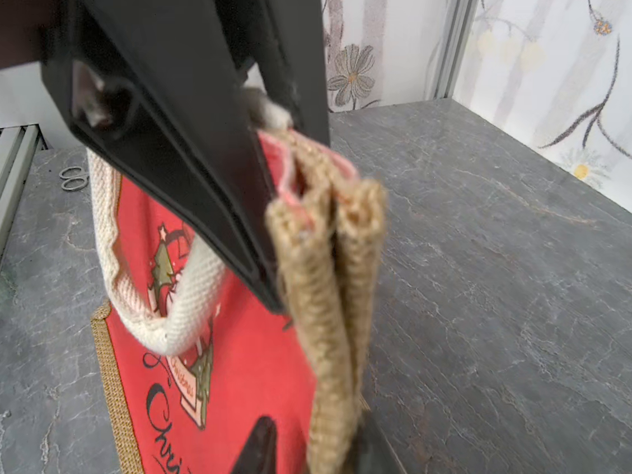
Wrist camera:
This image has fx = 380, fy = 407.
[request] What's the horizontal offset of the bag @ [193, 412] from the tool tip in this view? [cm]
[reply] left: 5.1 cm
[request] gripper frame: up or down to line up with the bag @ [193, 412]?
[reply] down
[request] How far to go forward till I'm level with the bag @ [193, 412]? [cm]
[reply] approx. 4.9 cm
